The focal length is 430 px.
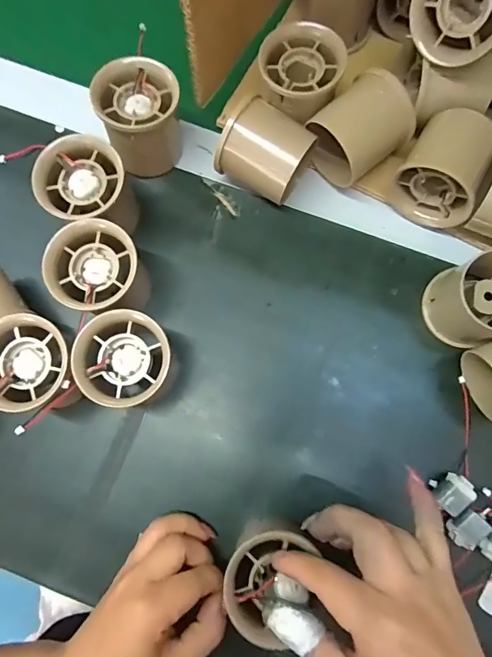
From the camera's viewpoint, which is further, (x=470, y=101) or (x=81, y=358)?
(x=470, y=101)

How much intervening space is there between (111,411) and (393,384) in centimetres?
19.6

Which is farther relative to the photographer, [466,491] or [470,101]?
[470,101]

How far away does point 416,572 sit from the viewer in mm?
186

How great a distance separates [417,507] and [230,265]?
0.192 metres

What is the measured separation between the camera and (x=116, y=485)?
279 mm

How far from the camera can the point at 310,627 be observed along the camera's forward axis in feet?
0.628

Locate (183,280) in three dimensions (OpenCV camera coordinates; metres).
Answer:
(-0.044, -0.034, 0.304)

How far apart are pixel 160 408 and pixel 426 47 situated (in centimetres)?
28.5

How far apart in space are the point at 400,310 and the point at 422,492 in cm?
12.8

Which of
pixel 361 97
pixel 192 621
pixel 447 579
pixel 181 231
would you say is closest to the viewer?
pixel 447 579

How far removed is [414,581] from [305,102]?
0.913 feet

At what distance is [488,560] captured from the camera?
25.5 cm

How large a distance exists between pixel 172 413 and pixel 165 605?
11.2cm

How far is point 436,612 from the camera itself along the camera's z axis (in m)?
0.179

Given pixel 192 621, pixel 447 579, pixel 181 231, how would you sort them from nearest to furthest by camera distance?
1. pixel 447 579
2. pixel 192 621
3. pixel 181 231

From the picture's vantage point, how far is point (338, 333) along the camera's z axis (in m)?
0.302

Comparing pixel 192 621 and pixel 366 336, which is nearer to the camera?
pixel 192 621

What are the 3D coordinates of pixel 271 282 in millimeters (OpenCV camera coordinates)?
(18, -32, 305)

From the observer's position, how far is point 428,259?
0.311 m

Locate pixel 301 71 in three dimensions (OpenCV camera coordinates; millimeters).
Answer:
(38, -173, 297)

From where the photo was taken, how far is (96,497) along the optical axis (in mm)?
279

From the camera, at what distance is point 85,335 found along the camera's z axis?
0.820 ft
